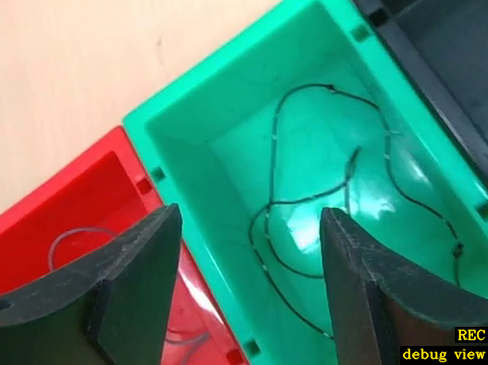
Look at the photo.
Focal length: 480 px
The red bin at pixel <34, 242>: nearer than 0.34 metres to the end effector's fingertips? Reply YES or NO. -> YES
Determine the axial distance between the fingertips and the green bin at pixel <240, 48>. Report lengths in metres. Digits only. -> 0.098
